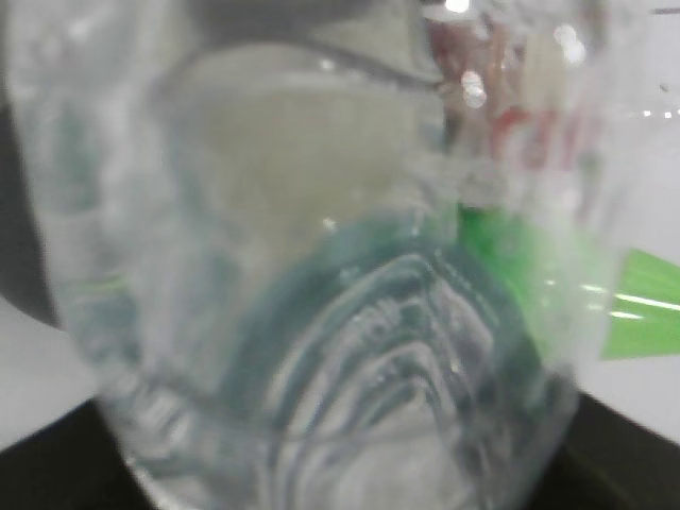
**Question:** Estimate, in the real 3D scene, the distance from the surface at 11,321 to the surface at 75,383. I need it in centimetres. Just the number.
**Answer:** 3.4

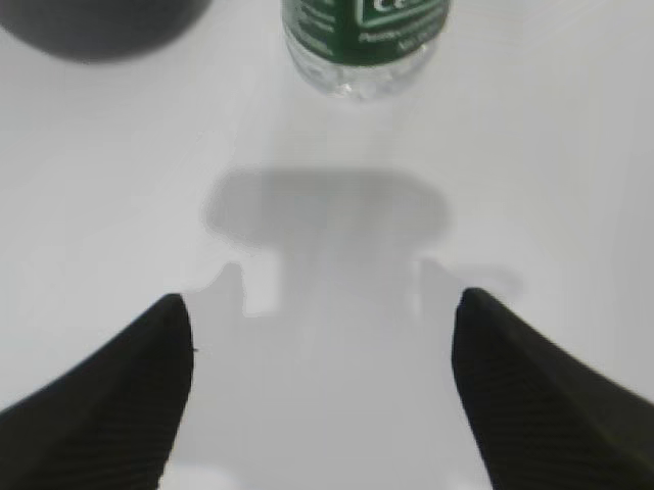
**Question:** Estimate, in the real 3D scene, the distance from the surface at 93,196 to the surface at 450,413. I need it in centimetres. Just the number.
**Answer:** 13.9

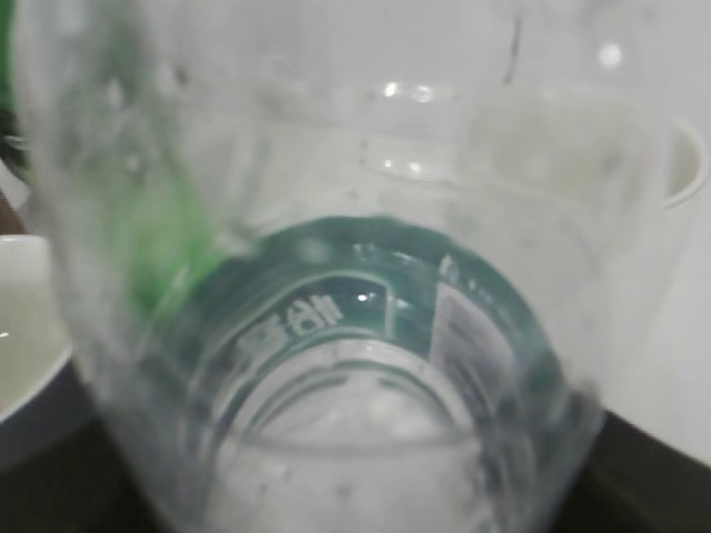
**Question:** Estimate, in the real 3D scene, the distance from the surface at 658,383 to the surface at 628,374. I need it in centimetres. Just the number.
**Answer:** 1.0

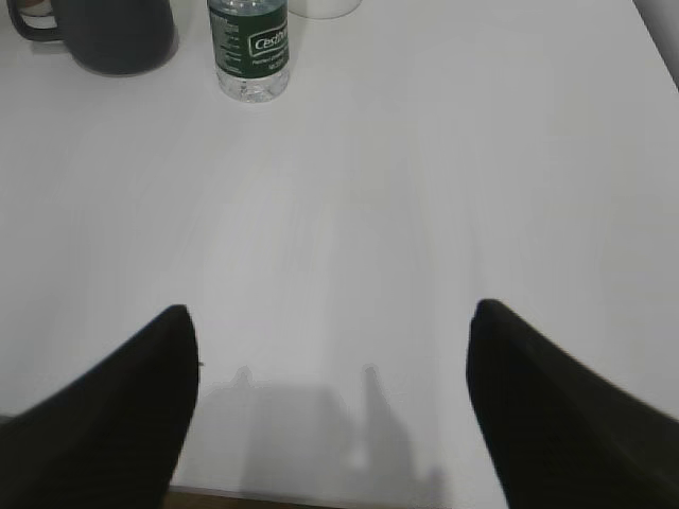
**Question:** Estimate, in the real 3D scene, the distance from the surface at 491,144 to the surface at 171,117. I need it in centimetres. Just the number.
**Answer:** 24.8

